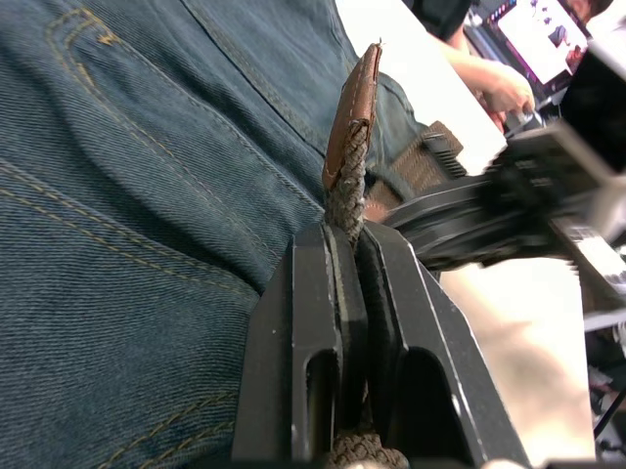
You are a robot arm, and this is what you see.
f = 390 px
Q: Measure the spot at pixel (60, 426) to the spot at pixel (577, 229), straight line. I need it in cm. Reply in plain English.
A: Close to 19 cm.
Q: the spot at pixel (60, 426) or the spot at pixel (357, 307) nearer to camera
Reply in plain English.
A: The spot at pixel (357, 307) sits closer.
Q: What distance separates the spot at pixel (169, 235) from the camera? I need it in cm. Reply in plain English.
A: I'd say 14 cm.
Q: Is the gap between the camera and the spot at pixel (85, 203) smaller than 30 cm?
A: yes
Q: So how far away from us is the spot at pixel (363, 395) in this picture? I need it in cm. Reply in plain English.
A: The camera is 7 cm from the spot at pixel (363, 395).
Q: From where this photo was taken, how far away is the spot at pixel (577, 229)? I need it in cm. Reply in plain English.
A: The spot at pixel (577, 229) sits about 15 cm away.
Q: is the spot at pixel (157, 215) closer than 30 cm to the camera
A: yes
